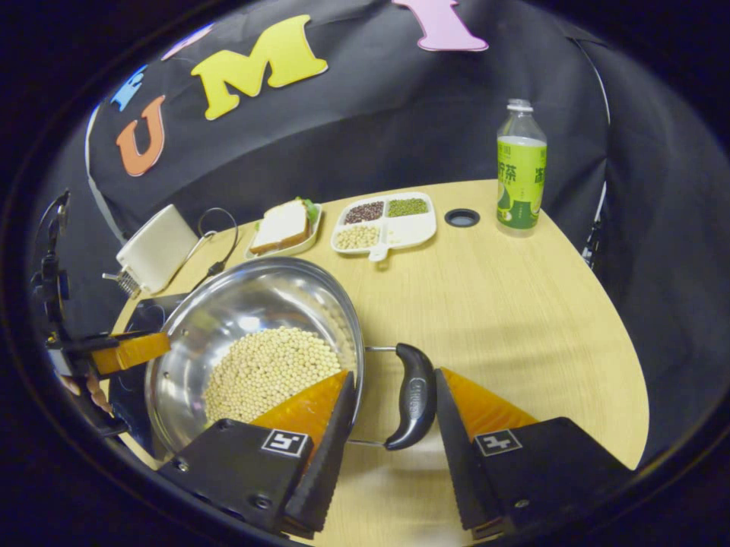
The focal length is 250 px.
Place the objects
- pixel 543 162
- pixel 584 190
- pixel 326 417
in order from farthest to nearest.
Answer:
pixel 584 190
pixel 543 162
pixel 326 417

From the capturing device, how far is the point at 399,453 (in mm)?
143

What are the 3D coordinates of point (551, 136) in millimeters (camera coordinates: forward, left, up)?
(377, -445, 396)

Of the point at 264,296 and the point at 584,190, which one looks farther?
the point at 584,190

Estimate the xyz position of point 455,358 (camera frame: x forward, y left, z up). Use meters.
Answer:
(0.196, -0.080, -0.086)

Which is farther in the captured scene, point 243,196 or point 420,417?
point 243,196

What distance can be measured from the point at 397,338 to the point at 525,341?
0.124m

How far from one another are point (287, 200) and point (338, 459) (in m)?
0.660

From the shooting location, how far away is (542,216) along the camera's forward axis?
296 mm

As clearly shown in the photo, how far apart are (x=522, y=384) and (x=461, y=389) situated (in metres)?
0.100

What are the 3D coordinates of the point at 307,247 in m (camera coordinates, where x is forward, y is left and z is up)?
(0.403, 0.097, 0.050)

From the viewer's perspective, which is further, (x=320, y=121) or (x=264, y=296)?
(x=320, y=121)

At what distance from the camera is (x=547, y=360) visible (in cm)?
15.8

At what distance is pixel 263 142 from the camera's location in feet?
1.619

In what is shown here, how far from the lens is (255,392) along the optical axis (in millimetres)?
212

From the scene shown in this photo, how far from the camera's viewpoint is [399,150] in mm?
519

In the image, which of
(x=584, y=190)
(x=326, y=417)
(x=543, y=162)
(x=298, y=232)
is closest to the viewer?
(x=326, y=417)

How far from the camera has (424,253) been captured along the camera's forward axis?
31.4 cm

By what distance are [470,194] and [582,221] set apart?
503 millimetres

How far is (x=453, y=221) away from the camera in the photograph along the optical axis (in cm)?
35.6

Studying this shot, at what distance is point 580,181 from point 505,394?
69.2 cm

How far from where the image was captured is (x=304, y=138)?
495 mm

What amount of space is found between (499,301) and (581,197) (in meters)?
0.614
